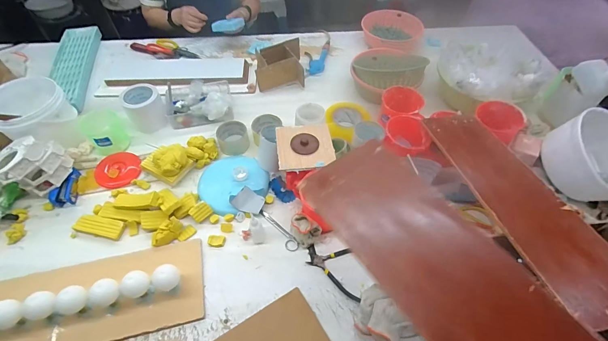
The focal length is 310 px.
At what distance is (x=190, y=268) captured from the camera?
68.4cm

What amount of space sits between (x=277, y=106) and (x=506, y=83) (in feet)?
2.242

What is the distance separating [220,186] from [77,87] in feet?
2.229

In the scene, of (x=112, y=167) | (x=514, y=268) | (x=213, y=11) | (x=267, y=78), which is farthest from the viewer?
(x=213, y=11)

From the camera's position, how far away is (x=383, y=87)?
3.005 ft

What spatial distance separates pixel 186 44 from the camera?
120.3 centimetres

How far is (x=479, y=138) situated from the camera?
73.4 cm

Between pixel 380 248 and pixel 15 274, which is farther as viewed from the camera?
pixel 15 274

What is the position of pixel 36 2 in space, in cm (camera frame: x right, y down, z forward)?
(-165.7, -104.1, 190.7)

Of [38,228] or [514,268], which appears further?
[38,228]

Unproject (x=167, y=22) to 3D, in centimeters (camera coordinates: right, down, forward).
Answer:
(-57.4, -62.7, 129.8)

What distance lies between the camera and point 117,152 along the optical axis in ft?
2.867

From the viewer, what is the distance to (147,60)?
1134mm

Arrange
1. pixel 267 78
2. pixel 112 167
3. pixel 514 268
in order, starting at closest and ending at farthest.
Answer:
1. pixel 514 268
2. pixel 112 167
3. pixel 267 78

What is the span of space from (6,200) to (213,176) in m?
0.504

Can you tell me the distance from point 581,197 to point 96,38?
5.484 ft

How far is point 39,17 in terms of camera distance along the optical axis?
189.7cm

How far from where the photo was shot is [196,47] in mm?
1199

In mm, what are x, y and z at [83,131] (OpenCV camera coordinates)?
(-612, -107, 854)

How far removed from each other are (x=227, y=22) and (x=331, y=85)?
472 mm

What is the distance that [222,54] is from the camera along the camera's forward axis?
1.182m

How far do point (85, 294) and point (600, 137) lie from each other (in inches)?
50.40

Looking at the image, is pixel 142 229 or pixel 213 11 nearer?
pixel 142 229
